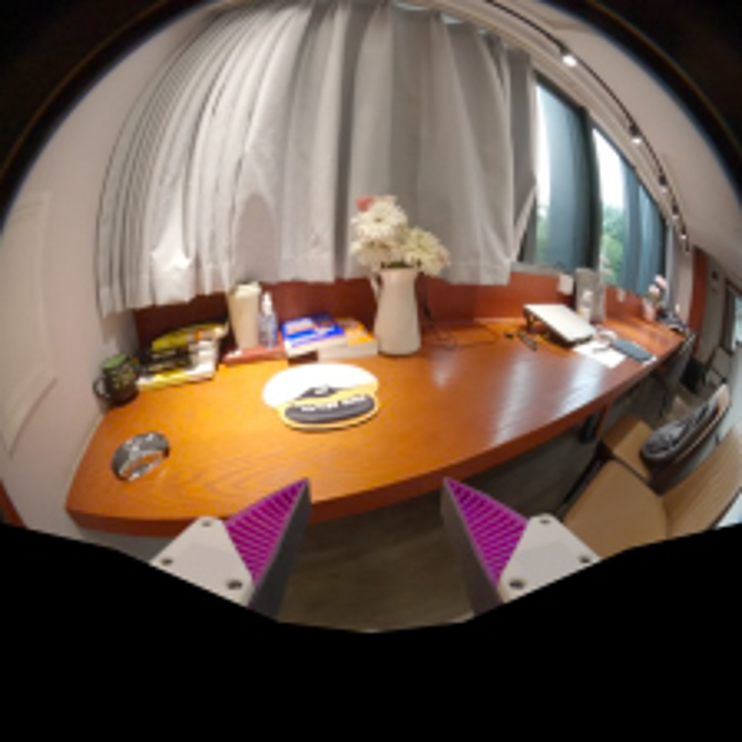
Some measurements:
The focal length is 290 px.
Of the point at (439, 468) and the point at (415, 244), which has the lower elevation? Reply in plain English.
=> The one that's lower is the point at (439, 468).
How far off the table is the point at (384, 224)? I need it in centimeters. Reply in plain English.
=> The point at (384, 224) is 32 cm above the table.
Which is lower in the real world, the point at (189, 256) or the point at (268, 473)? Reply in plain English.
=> Of the point at (189, 256) and the point at (268, 473), the point at (268, 473) is lower.
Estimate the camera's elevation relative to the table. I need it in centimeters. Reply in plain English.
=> The camera is 30 cm above the table.
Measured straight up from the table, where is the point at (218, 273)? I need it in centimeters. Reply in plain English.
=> The point at (218, 273) is 23 cm above the table.
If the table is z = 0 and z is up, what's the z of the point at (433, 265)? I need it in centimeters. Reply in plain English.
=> Measured up from the table, the point at (433, 265) is at 24 cm.
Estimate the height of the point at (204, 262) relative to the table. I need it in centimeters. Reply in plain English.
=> Relative to the table, the height of the point at (204, 262) is 27 cm.
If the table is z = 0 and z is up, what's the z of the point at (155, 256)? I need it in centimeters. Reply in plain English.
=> Relative to the table, the height of the point at (155, 256) is 31 cm.
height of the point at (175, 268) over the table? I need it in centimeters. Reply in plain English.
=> Measured up from the table, the point at (175, 268) is at 27 cm.
